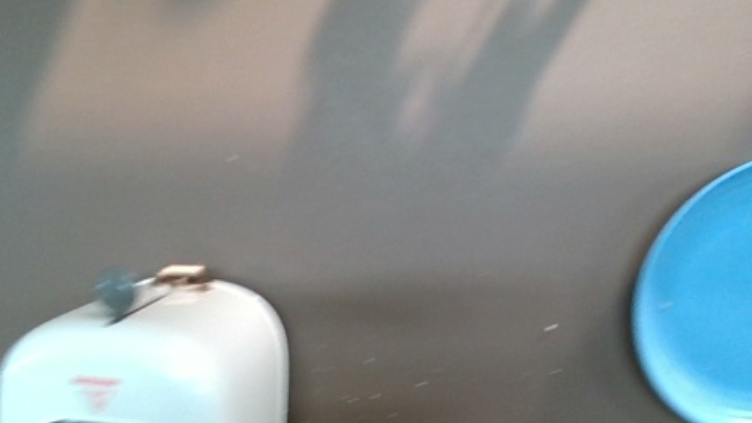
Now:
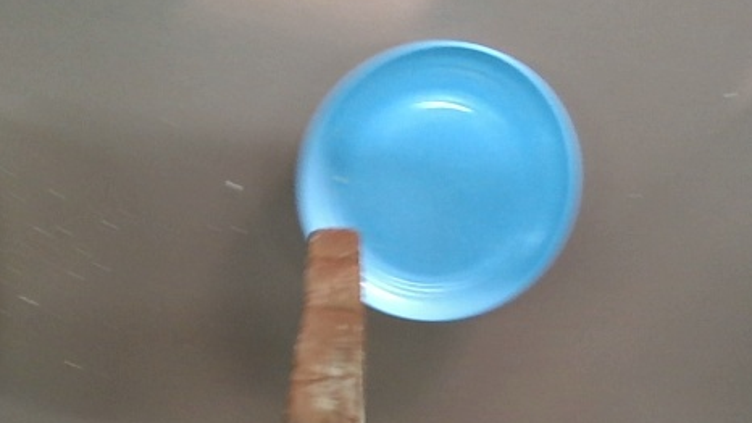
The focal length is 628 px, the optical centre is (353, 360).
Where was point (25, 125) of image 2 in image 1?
[343, 298]
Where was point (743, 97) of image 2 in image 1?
out of view
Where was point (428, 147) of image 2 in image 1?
out of view
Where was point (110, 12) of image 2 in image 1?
[430, 182]
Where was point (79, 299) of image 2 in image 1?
out of view
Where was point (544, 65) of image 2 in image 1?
out of view
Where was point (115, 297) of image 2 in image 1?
out of view
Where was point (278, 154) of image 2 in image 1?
[597, 290]
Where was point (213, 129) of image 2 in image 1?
[530, 276]
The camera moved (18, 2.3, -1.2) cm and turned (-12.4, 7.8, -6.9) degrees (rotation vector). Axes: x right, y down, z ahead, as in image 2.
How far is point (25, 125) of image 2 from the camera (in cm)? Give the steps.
In image 1: (343, 298)
Lens distortion: small
With the camera's turn undone = (343, 298) rotated by (12.4, -7.8, 6.9) degrees = (271, 148)
Shift in x = 271 - 25 = 246 px
Pixels from centre = 271 - 353 = -82 px
Depth = (focal length * move right - pixels from centre * move ahead) / shift = (628 * 18 - (-82) * (-1.2)) / 246 = (11304 - 98.4) / 246 = 11205.6 / 246 = 45.6 cm
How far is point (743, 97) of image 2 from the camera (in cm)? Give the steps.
In image 1: out of view, so can't triangulate
Estimated depth: about 44.5 cm
